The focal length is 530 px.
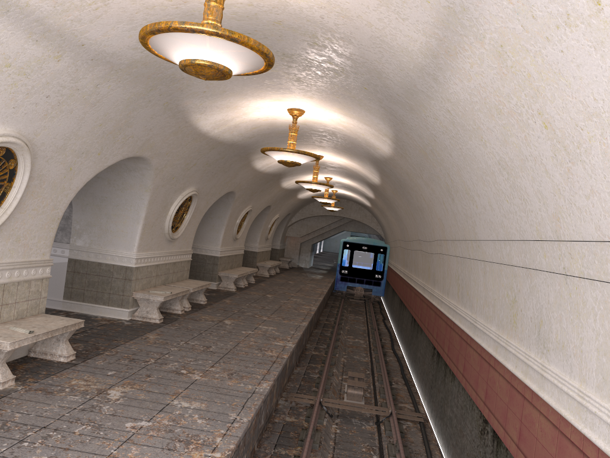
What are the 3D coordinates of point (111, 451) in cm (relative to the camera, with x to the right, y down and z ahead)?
(-161, 185, 438)

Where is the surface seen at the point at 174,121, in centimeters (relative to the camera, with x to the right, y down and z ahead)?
(-196, -161, 793)

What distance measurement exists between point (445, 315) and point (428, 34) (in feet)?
19.1

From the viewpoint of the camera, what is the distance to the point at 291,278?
74.0 feet

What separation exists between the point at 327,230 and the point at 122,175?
824 inches

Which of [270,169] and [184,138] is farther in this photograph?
[270,169]

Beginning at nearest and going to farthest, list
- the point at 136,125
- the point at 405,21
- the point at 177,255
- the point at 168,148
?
the point at 405,21, the point at 136,125, the point at 168,148, the point at 177,255

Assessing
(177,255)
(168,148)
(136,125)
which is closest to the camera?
(136,125)

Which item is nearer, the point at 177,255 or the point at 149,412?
the point at 149,412

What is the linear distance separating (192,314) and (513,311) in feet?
24.6

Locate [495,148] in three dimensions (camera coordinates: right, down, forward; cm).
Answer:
(156, -66, 432)

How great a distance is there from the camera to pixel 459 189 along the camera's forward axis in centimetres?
626

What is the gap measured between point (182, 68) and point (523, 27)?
237 centimetres

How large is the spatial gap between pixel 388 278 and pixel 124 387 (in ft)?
62.9

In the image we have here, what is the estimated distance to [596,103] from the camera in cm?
258

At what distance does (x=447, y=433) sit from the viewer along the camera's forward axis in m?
7.87

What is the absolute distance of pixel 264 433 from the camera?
7.82 m

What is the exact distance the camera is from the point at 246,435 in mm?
5362

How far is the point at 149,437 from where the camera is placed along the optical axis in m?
4.76

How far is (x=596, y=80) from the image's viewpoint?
2483 mm

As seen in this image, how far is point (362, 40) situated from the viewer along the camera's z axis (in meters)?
4.82

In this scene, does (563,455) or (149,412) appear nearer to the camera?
(563,455)

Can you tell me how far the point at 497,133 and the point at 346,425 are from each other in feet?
20.9
